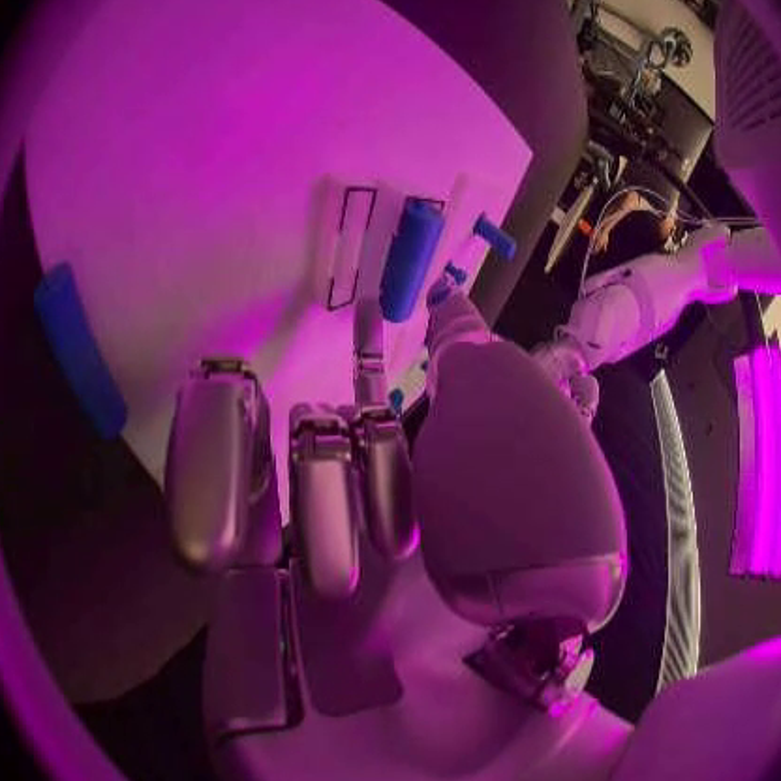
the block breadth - 2.4cm.
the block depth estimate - 13.8cm.
